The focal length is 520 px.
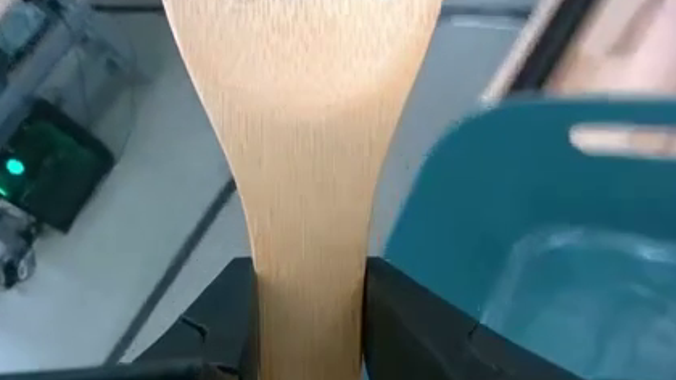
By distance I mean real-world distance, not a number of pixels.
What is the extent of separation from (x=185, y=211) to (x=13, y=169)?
0.95m

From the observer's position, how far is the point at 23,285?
2.43 metres

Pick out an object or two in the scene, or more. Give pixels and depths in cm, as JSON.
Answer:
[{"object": "pale wooden spatula", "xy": [298, 108], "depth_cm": 9.4}]

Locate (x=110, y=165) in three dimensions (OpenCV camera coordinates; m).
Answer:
(-1.183, -0.130, 2.586)

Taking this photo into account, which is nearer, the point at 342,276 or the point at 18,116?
the point at 342,276

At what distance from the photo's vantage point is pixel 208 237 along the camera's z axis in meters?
1.93

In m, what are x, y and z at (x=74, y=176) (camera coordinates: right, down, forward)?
(-1.321, -0.070, 2.477)

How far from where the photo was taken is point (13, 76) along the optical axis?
252.8cm

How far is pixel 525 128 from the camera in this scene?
306 mm

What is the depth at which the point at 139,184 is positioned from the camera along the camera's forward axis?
2.38 metres

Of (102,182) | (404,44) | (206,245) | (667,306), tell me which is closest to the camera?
(404,44)

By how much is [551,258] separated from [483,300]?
51 millimetres

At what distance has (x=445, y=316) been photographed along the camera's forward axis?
0.08 metres

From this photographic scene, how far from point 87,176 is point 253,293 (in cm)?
273.7

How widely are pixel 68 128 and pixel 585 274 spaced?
8.615ft

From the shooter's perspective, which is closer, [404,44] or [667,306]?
[404,44]

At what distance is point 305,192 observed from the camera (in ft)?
0.31

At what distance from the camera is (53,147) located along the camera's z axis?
2.40 meters
